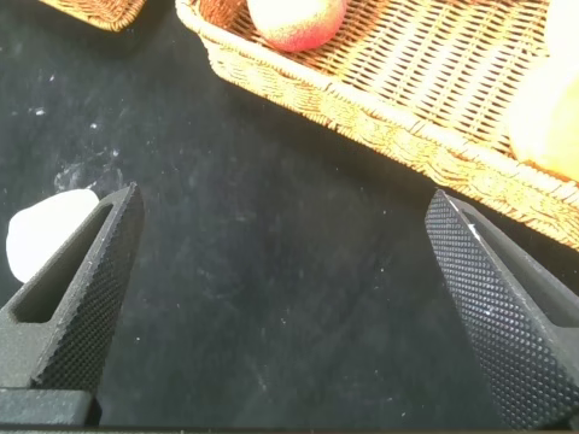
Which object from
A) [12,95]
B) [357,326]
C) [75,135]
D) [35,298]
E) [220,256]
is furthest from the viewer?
[12,95]

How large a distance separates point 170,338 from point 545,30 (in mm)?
337

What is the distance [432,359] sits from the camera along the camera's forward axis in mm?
255

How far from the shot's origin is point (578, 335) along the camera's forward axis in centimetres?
8.0

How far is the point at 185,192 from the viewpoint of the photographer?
0.311 m

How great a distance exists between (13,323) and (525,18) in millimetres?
341

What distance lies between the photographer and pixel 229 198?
11.95 inches

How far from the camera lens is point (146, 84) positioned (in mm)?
340

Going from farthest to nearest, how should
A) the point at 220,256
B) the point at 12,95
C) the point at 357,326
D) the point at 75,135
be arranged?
the point at 12,95 > the point at 75,135 > the point at 220,256 > the point at 357,326

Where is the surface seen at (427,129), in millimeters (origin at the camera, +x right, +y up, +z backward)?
(74, 47, -218)

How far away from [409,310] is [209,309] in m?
0.140

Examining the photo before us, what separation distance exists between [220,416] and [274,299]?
90mm

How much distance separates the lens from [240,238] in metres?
0.295

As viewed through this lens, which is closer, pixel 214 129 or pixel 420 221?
pixel 420 221

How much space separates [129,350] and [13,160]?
0.216m

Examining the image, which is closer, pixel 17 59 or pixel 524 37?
pixel 524 37

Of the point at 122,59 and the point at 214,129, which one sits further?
the point at 122,59

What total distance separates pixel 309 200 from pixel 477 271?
0.193m

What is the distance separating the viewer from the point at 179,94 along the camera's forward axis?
1.089 ft

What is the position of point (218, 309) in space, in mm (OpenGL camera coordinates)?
(-53, -68, -286)

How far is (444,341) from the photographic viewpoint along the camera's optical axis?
25.6 centimetres

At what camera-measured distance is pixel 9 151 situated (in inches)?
13.86

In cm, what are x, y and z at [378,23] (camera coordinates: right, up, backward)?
(6.6, 14.7, -30.3)
